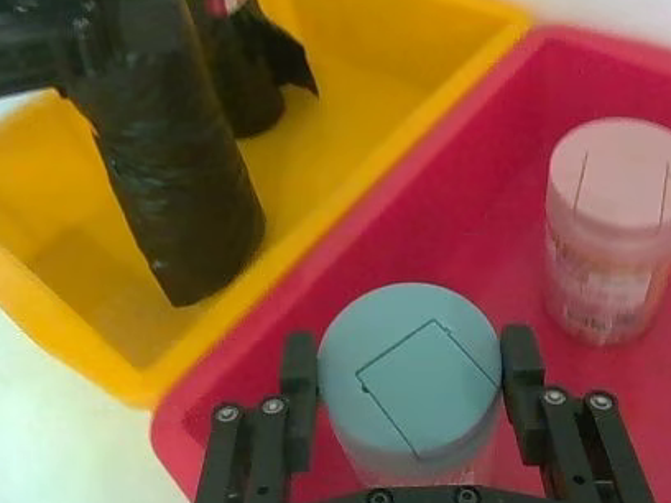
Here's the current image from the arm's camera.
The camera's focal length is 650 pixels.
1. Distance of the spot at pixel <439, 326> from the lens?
About 15.9 cm
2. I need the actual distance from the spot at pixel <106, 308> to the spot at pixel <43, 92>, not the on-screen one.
About 11.1 cm
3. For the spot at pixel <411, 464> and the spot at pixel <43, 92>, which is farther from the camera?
The spot at pixel <43, 92>
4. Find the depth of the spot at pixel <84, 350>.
About 22.0 cm
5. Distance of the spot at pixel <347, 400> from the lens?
About 15.5 cm
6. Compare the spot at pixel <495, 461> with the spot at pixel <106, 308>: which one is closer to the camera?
The spot at pixel <495, 461>
